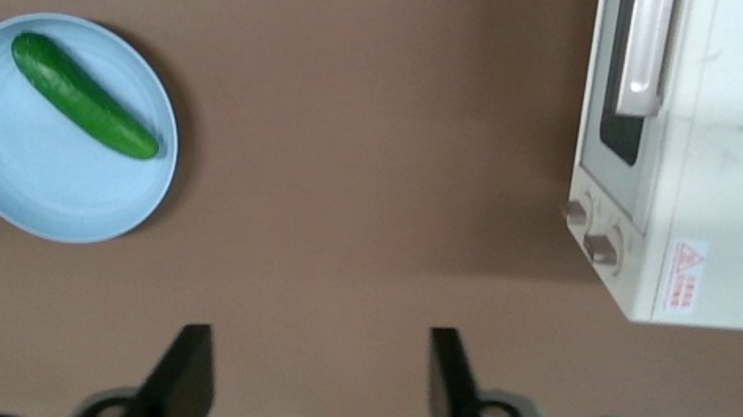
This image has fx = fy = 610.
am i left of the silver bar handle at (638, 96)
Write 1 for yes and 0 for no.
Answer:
1
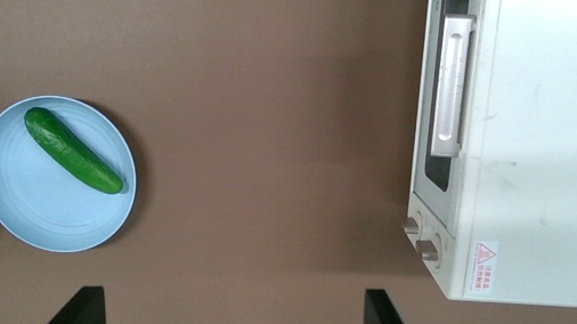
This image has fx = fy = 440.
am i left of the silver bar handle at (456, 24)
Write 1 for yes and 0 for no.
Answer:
1
